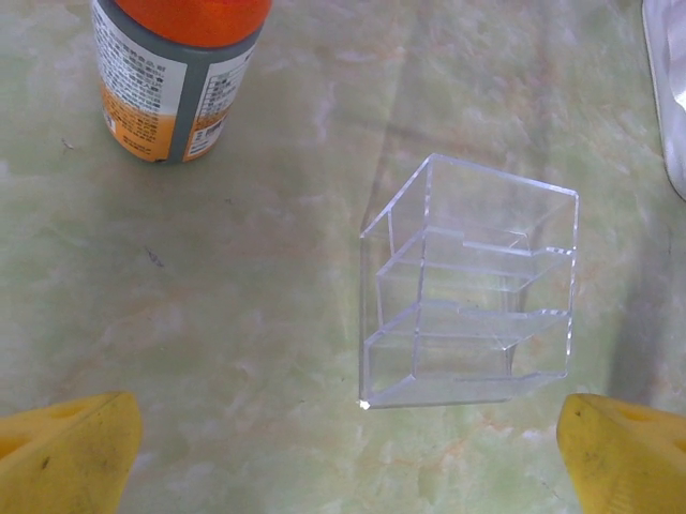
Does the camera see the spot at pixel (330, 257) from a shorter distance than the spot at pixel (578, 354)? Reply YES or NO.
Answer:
YES
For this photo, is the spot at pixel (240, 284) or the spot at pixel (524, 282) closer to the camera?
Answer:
the spot at pixel (240, 284)
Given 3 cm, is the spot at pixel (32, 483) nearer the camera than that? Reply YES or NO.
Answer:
NO
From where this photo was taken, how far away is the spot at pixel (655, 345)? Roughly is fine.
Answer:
34 cm
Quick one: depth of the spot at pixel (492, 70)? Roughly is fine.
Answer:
32 cm
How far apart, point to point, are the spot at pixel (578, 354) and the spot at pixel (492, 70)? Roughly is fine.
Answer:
22 cm
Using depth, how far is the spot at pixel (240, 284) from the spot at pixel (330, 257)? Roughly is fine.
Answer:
5 cm
